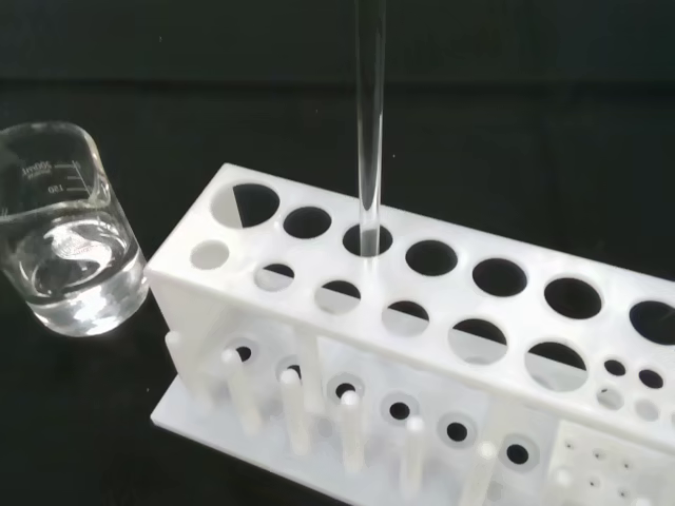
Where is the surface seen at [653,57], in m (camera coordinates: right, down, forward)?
(0.235, -0.149, 0.490)

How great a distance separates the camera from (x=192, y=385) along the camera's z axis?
0.295 m

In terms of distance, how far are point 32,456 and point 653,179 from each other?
38.7 cm

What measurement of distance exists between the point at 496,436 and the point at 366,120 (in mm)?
138

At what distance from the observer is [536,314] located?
0.807 ft

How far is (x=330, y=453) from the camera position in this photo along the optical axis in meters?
0.300

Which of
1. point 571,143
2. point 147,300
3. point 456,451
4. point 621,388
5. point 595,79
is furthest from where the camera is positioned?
point 595,79

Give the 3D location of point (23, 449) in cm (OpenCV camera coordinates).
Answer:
(-15.3, 9.5, 31.4)

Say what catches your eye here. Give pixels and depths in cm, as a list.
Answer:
- rod (368, 127): 20.5 cm

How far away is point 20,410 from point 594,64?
0.444 m

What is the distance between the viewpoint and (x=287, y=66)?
50.3cm

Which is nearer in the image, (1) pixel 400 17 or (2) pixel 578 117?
(2) pixel 578 117

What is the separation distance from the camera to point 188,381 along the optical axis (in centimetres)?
29.1

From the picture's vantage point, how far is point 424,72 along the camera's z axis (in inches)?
19.33

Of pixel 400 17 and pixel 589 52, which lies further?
pixel 400 17

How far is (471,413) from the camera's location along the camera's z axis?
310mm

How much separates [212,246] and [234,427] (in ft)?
0.304

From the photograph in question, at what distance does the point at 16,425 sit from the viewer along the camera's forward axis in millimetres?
322
